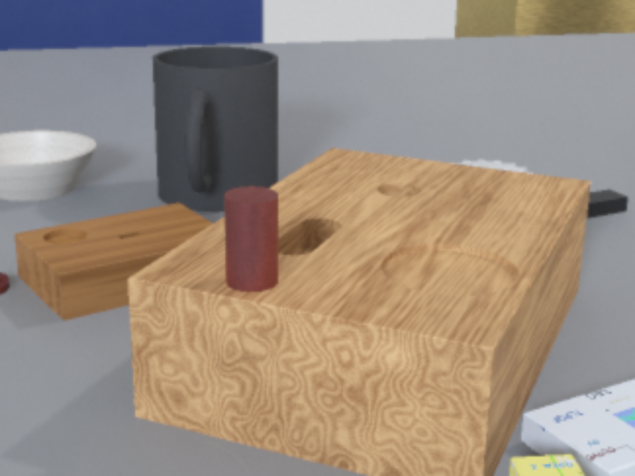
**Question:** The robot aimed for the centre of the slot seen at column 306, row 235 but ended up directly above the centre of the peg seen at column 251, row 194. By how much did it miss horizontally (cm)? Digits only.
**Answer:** 5

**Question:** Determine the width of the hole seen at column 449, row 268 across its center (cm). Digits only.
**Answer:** 5

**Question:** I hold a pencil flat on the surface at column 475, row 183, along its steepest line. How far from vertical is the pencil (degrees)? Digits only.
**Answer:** 90

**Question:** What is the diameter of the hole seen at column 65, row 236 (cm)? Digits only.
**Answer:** 2

